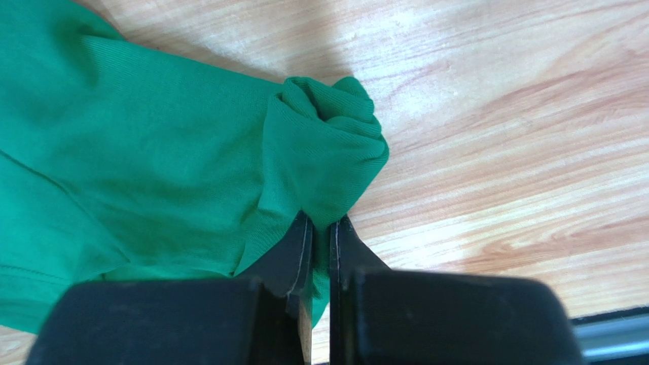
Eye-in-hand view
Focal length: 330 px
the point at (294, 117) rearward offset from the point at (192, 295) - 3.9 inches.
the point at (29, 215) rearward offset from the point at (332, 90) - 1.4 inches.
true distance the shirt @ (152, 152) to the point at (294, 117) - 2.9 inches.
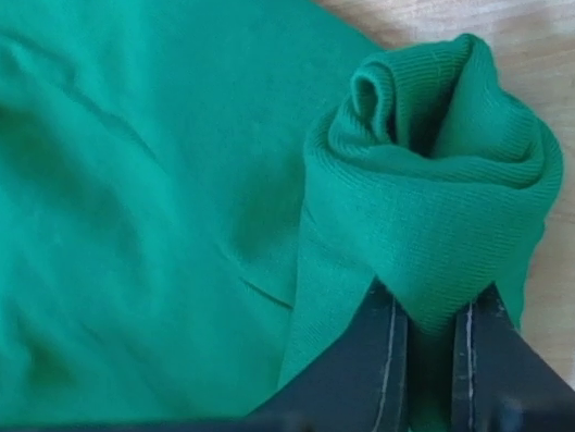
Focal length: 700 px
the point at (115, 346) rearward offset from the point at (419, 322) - 4.9 inches.
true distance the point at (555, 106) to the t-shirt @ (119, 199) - 5.2 inches.
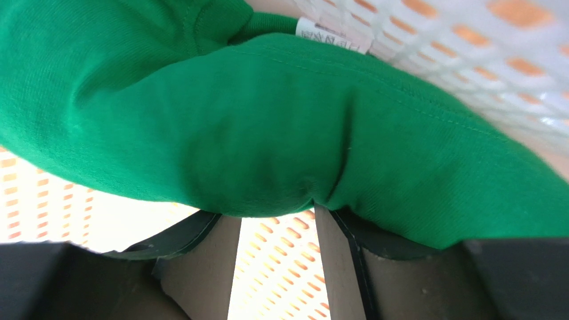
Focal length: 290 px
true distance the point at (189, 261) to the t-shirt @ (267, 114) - 2.0 inches.
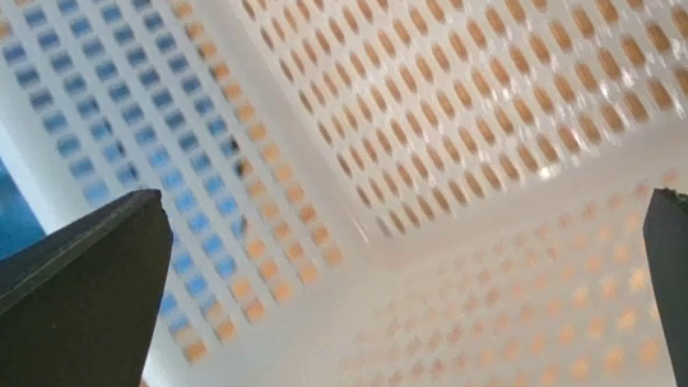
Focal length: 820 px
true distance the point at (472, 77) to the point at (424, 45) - 0.9 inches.
